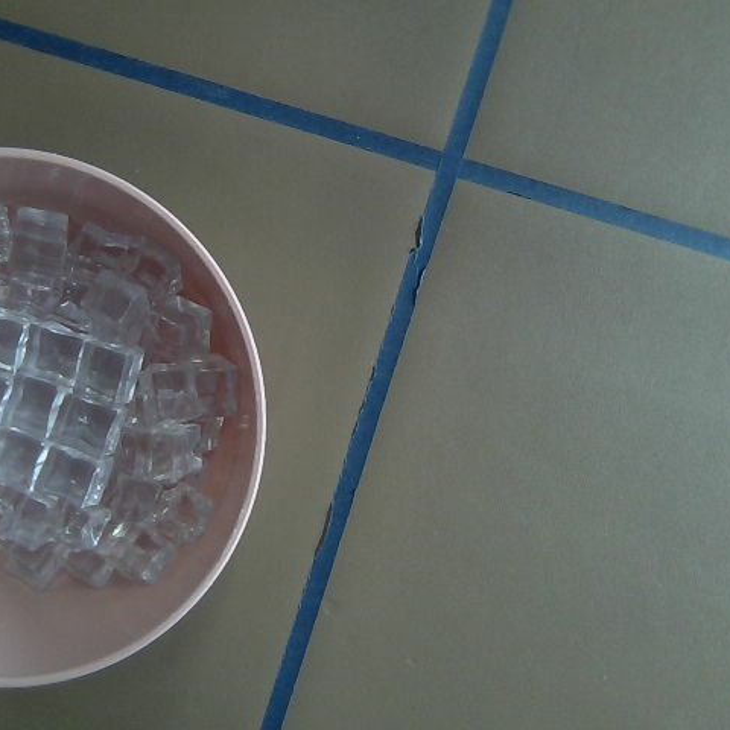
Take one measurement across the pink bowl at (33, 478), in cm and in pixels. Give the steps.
True size ≈ 20.1 cm
Edge pixels: (33, 151), (33, 685)
Apparent size = 685 - 151 = 534 px
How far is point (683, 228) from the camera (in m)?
0.344
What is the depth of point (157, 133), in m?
0.350
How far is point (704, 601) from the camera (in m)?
0.351
